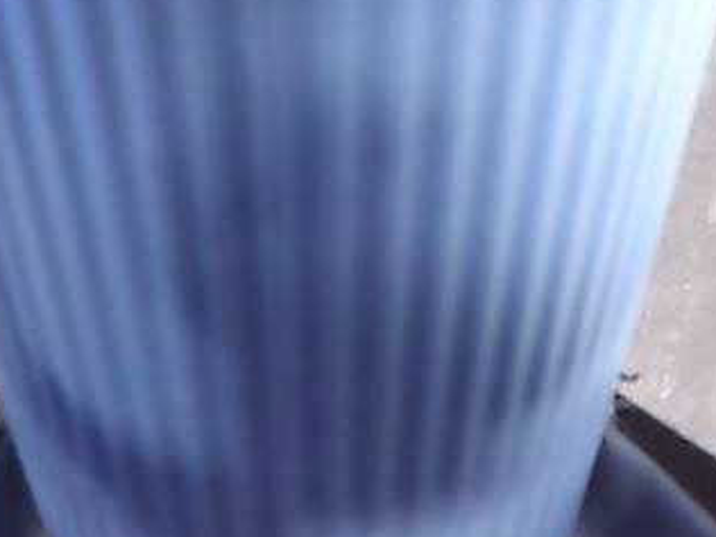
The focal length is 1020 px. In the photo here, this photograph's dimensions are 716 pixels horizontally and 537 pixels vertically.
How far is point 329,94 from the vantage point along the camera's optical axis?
0.191ft

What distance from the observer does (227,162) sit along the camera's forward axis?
6.0cm

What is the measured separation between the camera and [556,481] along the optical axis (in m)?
0.093

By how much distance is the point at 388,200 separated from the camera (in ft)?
0.207

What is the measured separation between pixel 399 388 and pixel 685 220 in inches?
13.36

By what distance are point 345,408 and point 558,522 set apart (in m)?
0.036

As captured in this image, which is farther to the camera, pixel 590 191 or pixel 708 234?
pixel 708 234

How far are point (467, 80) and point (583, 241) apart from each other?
0.019m

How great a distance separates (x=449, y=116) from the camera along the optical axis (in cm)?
6.1

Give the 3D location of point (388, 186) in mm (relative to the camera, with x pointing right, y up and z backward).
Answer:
(2, 5, -63)

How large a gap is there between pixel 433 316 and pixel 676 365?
1.289 feet

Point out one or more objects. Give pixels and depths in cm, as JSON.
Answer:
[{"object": "cup", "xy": [295, 180], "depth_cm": 6.1}]

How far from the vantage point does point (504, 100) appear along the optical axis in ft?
0.202

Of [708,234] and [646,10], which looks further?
[708,234]

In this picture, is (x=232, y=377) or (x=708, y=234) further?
(x=708, y=234)

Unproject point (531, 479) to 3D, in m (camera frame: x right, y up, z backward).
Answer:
(0.015, -0.018, -0.089)

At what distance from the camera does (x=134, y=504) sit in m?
0.082

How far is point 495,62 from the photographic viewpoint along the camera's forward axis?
60 mm
